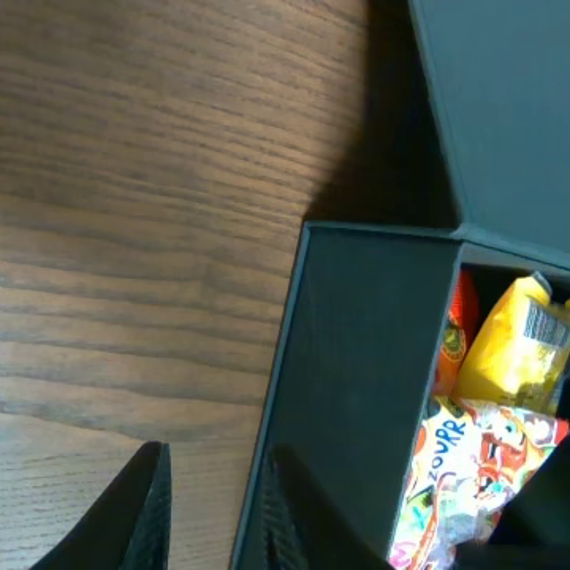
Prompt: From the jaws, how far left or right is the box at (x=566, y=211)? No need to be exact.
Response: right 0.14 m

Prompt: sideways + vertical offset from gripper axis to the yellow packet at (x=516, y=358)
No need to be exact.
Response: right 0.15 m; down 0.07 m

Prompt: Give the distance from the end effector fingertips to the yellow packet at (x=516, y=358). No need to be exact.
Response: 0.21 m

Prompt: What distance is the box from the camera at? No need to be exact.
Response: 0.20 m

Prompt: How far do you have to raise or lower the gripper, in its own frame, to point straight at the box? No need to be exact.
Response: up 0.01 m

